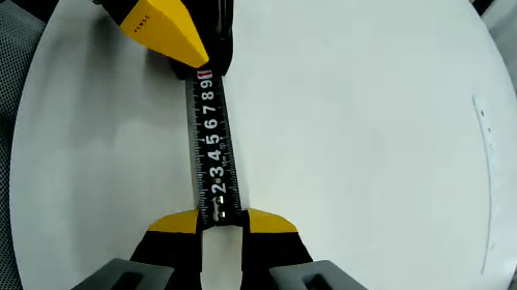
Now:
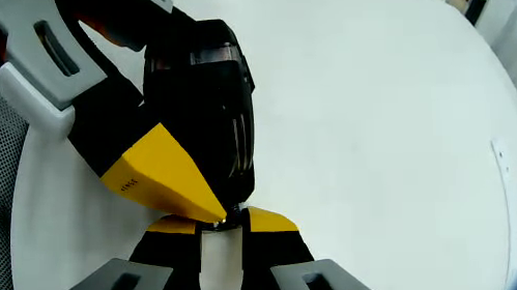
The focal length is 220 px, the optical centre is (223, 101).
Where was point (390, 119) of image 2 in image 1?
[363, 36]
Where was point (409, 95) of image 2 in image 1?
[385, 25]
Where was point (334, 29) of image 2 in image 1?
out of view
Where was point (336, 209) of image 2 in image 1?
[308, 93]
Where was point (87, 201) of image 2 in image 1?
[90, 84]
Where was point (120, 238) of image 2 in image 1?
[116, 111]
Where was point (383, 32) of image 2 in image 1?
out of view
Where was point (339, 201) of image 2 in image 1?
[311, 87]
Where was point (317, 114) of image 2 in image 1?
[294, 19]
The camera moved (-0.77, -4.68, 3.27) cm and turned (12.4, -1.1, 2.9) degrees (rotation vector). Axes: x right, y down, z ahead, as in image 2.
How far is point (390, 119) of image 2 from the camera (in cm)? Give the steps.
Same point in image 1: (363, 36)
Lens distortion: too large to triangulate
Estimated depth ≈ 15.1 cm
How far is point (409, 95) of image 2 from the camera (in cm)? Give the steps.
Same point in image 1: (385, 25)
Lens distortion: too large to triangulate
Estimated depth ≈ 16.4 cm
